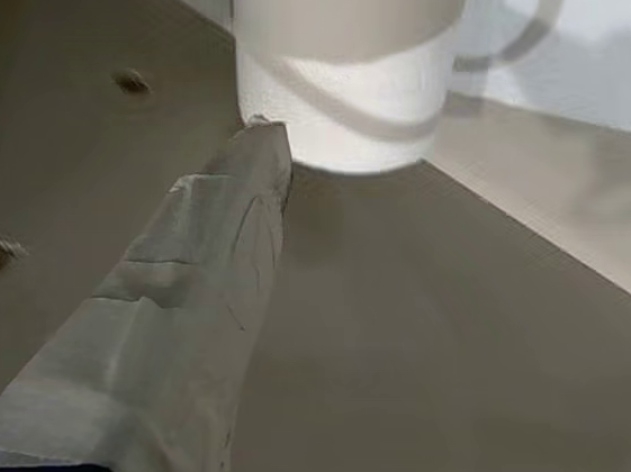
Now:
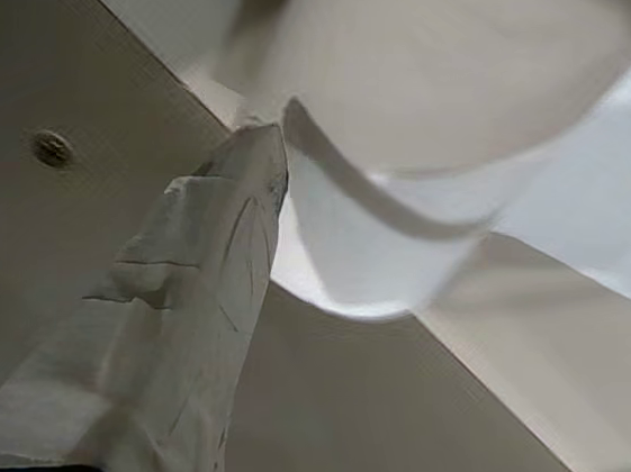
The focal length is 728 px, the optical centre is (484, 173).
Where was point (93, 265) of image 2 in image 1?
[176, 156]
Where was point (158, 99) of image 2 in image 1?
[210, 44]
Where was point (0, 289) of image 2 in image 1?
[108, 171]
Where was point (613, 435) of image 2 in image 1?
out of view
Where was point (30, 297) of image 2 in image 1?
[131, 176]
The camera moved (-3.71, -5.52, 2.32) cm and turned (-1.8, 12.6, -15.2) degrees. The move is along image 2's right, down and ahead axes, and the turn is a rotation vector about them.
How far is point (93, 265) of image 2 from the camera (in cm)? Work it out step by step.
In image 1: (176, 156)
Lens distortion: small
Without the rotation = (176, 156) rotated by (1.8, -12.6, 15.2) degrees = (-14, 16)
Disparity in y = 16 - 265 = -249 px
Pixels from centre = 16 - 173 = -157 px
Depth = (focal length * move down - pixels from centre * move ahead) / disparity = (728 * (-5.52) - (-157) * 2.32) / (-249) = (-4018.56 - (-364.24)) / (-249) = -3654.32 / (-249) = 14.7 cm
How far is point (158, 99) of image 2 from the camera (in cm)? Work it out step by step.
In image 1: (210, 44)
Lens distortion: small
Without the rotation = (210, 44) rotated by (1.8, -12.6, 15.2) degrees = (61, -94)
Disparity in y = -94 - 99 = -193 px
Pixels from centre = -94 - 173 = -267 px
Depth = (focal length * move down - pixels from centre * move ahead) / disparity = (728 * (-5.52) - (-267) * 2.32) / (-193) = (-4018.56 - (-619.44)) / (-193) = -3399.12 / (-193) = 17.6 cm
